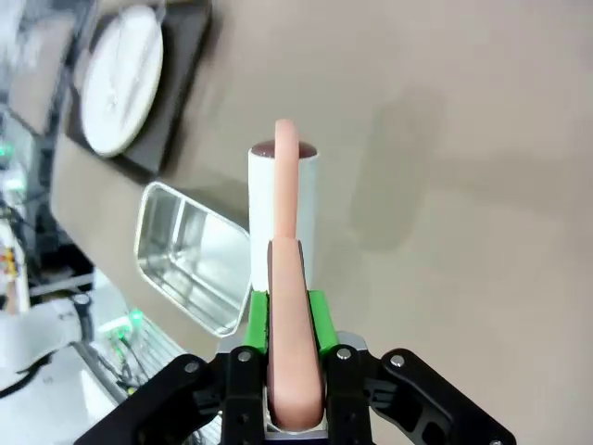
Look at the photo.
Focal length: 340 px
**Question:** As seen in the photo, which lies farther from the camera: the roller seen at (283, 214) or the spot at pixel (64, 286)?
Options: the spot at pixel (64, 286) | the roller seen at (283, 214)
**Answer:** the spot at pixel (64, 286)

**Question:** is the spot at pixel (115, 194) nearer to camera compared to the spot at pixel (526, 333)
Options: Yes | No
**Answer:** No

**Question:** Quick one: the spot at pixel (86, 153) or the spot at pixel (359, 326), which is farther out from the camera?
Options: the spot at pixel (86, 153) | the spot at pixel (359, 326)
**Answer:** the spot at pixel (86, 153)

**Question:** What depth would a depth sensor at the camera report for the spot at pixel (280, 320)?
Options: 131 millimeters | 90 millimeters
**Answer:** 131 millimeters

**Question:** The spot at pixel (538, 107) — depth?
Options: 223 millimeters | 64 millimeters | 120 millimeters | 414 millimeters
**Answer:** 223 millimeters

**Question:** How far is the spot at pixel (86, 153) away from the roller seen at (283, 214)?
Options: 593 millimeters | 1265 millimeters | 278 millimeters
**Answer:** 593 millimeters

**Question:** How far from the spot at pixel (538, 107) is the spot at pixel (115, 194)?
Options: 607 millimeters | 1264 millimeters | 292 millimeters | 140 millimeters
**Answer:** 607 millimeters

